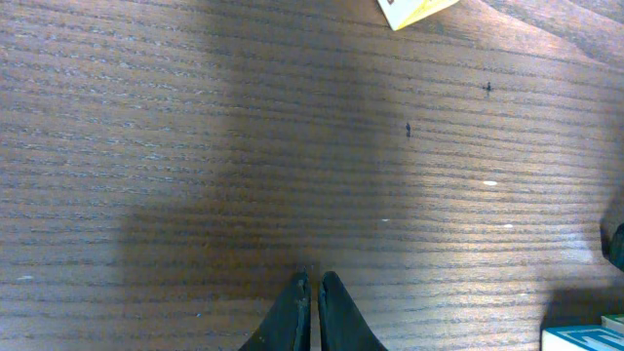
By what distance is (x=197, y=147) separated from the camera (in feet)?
0.30

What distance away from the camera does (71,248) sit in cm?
8.3

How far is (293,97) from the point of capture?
0.327 feet

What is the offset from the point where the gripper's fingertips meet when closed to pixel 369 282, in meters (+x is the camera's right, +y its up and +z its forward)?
(0.019, -0.001, 0.008)

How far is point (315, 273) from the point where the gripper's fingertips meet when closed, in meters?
0.005

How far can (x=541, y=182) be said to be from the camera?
0.403 feet

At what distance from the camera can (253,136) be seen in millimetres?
96

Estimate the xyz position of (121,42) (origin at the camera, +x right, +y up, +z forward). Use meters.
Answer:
(-0.054, 0.037, 0.088)

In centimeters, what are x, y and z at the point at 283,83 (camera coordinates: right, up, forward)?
(-1.0, 2.9, 9.9)

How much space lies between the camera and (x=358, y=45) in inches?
4.16

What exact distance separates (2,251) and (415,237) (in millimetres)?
117

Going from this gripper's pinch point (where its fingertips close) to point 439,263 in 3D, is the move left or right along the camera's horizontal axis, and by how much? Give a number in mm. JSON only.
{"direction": "right", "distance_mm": 45}

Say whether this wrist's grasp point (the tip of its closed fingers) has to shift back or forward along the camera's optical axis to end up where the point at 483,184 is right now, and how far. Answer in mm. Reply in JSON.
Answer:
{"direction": "forward", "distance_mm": 21}

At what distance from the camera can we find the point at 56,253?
0.270 feet

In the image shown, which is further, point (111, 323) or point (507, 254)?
point (507, 254)

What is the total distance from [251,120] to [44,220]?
2.38 inches

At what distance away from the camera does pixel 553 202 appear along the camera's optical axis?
124mm

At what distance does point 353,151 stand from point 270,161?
2.7 cm

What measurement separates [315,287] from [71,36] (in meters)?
0.10

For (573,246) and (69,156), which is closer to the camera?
(69,156)

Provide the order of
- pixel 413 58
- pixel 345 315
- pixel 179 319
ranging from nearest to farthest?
pixel 345 315
pixel 179 319
pixel 413 58

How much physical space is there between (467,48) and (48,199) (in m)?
0.14

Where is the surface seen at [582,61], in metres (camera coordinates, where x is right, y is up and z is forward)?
(0.112, 0.048, 0.131)

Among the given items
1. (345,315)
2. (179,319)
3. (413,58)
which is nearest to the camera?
(345,315)

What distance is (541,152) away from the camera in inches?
4.86

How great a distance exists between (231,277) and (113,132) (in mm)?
53

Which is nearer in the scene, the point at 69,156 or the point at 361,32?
the point at 69,156
